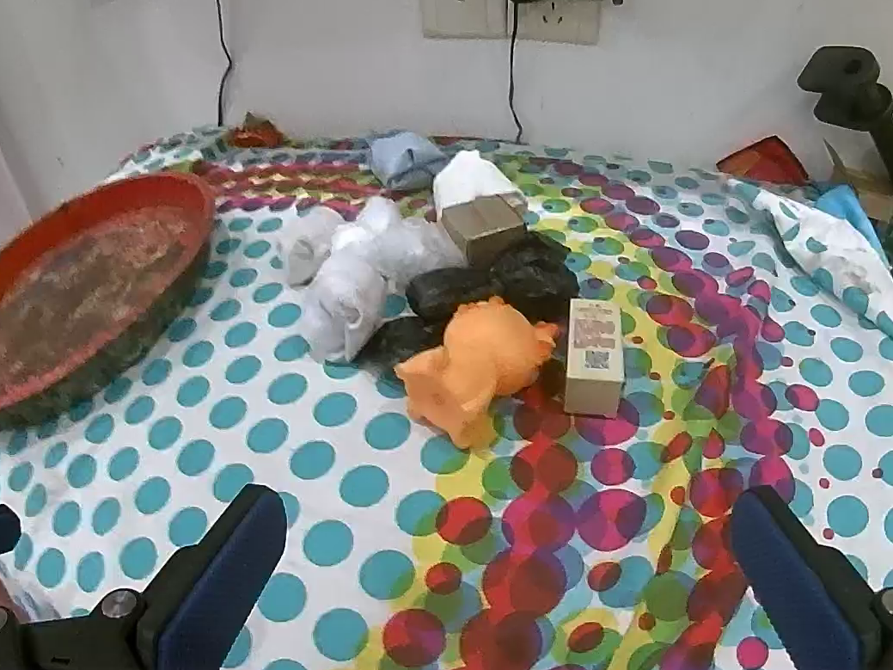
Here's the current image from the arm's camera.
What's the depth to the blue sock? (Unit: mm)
417 mm
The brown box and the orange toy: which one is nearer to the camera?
the orange toy
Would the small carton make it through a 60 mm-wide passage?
yep
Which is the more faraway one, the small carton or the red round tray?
the red round tray
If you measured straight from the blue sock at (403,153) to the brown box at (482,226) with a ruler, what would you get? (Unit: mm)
140 mm
